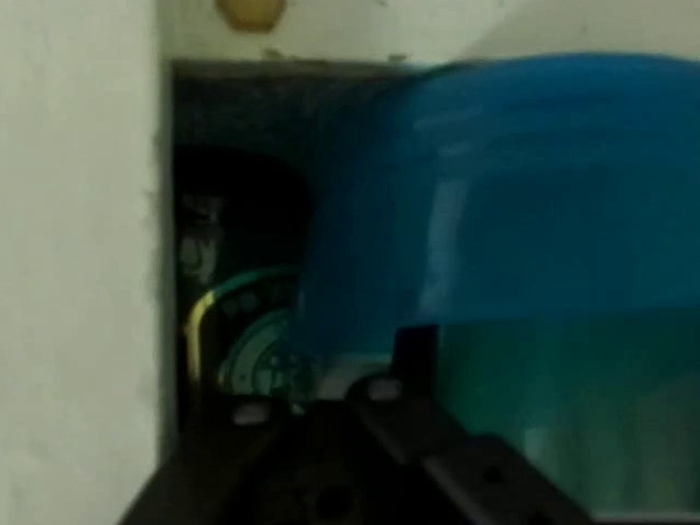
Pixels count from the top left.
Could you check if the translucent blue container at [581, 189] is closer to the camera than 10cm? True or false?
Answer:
False
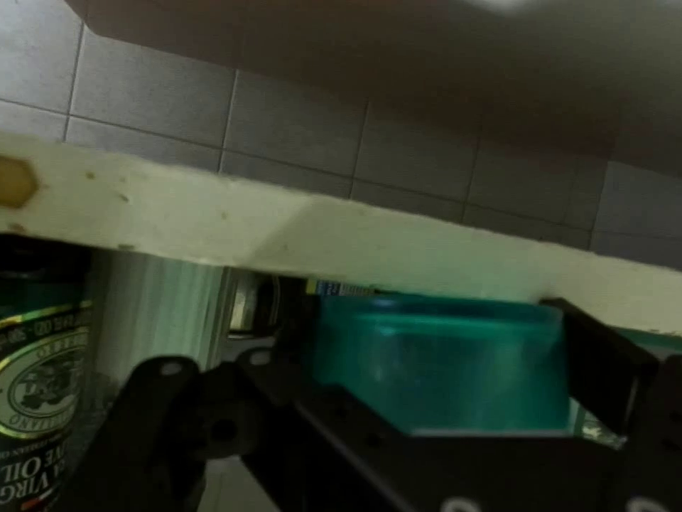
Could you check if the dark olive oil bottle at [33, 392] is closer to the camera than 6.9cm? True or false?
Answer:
False
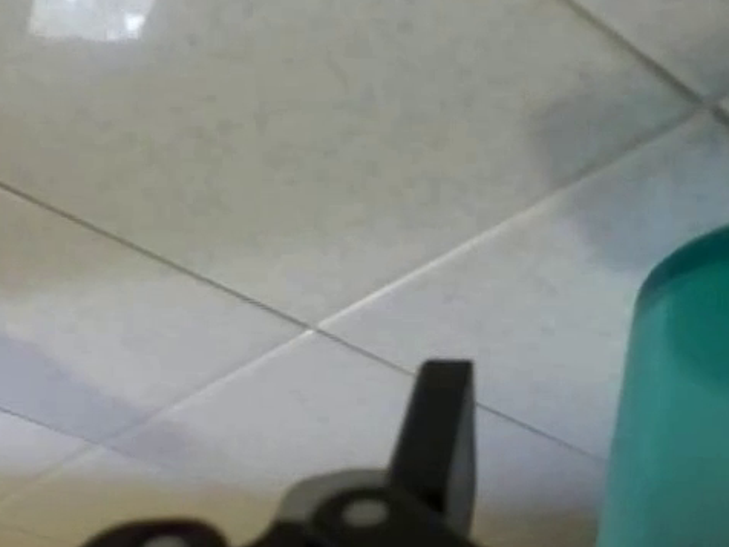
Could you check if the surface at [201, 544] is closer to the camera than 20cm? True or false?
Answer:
True
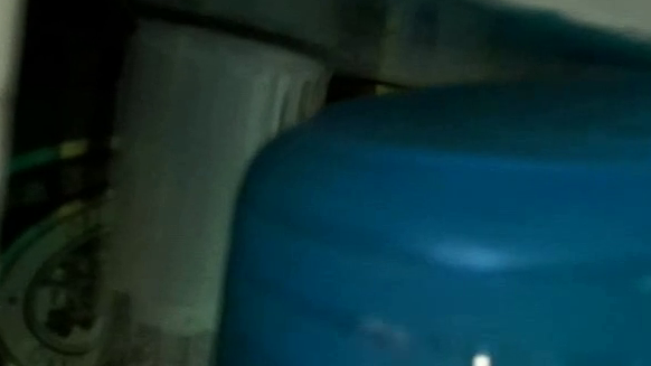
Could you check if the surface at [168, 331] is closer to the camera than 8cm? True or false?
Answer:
False
